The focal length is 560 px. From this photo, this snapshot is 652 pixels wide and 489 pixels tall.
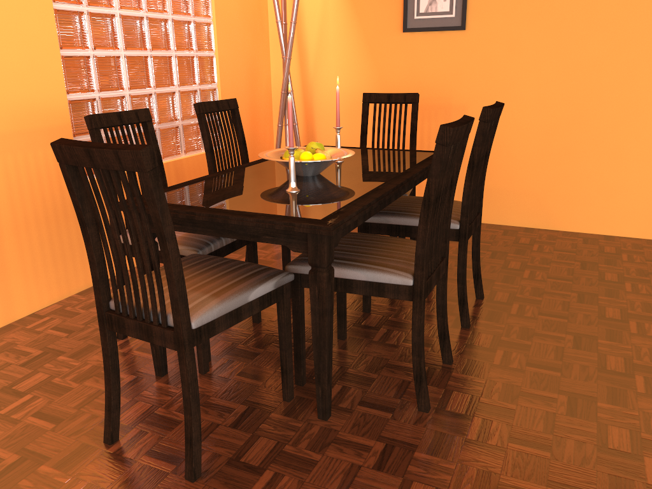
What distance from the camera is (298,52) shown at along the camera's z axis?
11.9 feet

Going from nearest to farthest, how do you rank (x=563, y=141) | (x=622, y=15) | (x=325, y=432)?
1. (x=325, y=432)
2. (x=622, y=15)
3. (x=563, y=141)

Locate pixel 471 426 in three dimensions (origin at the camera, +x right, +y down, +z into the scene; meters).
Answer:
(0.40, 0.49, 1.54)

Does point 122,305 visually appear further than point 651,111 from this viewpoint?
No

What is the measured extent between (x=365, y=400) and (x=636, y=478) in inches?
27.8

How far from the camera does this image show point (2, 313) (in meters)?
2.17

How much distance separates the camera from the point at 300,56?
3626 millimetres

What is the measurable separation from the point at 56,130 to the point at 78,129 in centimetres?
13

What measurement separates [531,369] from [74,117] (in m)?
2.05

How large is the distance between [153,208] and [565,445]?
117 centimetres

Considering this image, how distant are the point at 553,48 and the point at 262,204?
2.21m

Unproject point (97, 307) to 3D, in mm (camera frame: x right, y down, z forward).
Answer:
(-564, 155, 1395)

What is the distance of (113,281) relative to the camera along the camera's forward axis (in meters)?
1.35

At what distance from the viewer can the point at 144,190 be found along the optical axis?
3.75ft

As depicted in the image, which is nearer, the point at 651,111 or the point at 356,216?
the point at 356,216

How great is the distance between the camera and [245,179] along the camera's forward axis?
1.91 meters

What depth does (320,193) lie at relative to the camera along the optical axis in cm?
169

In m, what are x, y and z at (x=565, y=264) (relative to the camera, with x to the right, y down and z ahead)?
(1.16, 0.10, 2.73)

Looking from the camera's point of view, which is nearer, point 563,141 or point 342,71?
point 563,141

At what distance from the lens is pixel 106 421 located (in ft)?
4.87

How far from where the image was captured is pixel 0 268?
2144 mm

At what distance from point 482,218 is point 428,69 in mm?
945

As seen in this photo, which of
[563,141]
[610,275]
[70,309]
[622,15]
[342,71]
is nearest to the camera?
[70,309]
